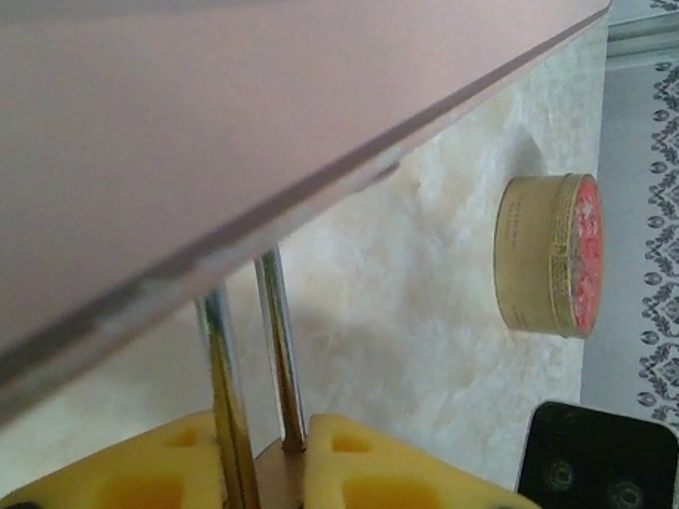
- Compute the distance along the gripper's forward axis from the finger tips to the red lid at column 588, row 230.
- 24.2 centimeters.
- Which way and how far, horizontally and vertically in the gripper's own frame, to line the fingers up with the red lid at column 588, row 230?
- The gripper should go 19.2 centimeters right and 7.8 centimeters down.
